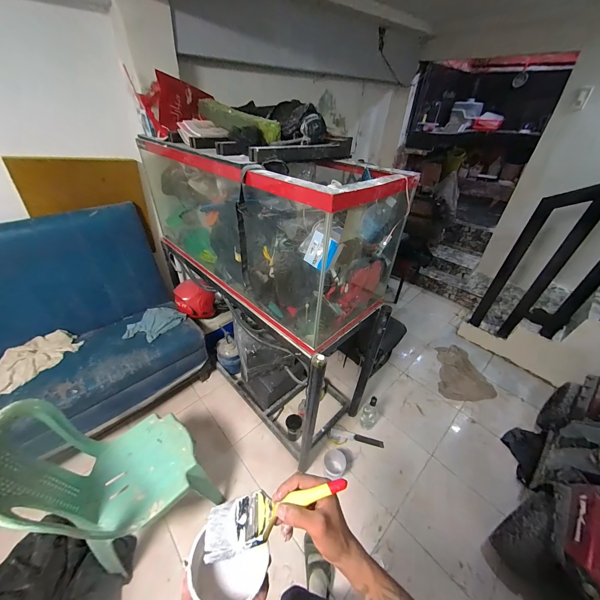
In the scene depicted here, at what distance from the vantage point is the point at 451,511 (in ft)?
4.000

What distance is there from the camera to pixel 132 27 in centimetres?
109.0

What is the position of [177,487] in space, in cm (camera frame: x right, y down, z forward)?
(-45.9, 70.2, 95.3)

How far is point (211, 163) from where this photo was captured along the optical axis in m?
0.837

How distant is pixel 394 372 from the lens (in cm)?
186.8

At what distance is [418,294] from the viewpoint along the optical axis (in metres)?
2.513

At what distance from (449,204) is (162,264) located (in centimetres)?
210.5

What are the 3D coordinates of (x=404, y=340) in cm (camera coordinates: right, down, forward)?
(87.3, 33.9, 211.9)

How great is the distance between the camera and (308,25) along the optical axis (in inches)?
63.75

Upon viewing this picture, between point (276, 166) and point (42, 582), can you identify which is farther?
point (42, 582)

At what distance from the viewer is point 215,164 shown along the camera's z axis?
0.827 meters

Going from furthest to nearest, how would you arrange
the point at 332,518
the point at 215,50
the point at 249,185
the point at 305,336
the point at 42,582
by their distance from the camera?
1. the point at 215,50
2. the point at 42,582
3. the point at 305,336
4. the point at 249,185
5. the point at 332,518

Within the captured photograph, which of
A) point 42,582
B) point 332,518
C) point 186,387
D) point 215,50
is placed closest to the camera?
point 332,518

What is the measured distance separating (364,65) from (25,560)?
3.585 metres

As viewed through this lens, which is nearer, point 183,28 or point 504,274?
point 183,28

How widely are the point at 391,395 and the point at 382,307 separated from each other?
2.986ft

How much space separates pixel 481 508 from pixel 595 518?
18.02 inches

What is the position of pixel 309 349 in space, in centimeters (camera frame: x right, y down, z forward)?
(3.1, 16.7, 85.9)

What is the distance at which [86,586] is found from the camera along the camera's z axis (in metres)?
1.018

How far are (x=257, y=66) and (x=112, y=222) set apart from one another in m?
1.306

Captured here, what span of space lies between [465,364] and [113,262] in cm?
247.9

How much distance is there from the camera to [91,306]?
1.549m

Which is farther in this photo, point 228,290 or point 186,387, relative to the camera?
point 186,387
